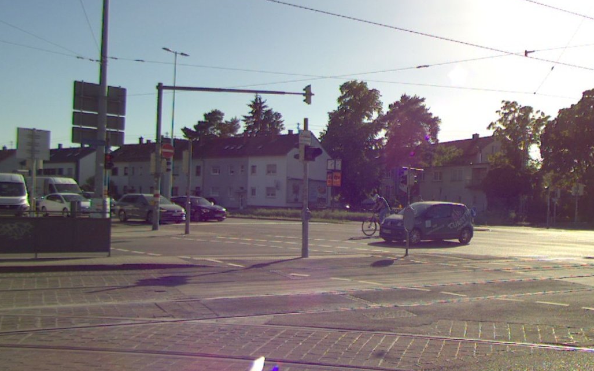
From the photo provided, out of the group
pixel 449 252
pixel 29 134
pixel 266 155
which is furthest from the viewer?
pixel 266 155

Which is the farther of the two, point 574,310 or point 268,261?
point 268,261

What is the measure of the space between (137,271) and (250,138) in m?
67.5

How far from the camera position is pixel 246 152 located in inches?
2927

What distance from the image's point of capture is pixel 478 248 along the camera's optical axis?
17.3m

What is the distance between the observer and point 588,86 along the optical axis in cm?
5558

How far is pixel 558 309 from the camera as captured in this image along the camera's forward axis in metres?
7.57

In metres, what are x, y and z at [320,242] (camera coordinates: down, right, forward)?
(1.77, 0.79, 18.31)

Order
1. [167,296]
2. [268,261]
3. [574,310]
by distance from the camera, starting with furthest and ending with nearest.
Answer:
[268,261] > [167,296] > [574,310]

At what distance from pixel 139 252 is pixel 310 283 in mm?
6622

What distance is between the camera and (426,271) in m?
12.0

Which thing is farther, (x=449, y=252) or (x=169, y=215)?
(x=169, y=215)

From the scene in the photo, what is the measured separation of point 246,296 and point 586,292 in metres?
5.62

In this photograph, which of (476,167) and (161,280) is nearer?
(161,280)

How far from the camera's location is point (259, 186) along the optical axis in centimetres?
7286

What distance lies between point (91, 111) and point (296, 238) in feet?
43.9

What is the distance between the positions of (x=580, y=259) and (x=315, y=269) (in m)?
7.71

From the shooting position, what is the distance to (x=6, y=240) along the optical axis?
1270cm

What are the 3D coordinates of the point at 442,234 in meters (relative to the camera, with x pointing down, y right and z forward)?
(1.71, 5.23, 19.94)

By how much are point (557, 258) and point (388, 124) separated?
64095mm

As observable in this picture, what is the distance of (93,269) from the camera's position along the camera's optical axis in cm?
1159

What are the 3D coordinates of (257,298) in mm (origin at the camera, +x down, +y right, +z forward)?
(1615, -562, 8615)

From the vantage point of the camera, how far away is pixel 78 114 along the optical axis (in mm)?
27583
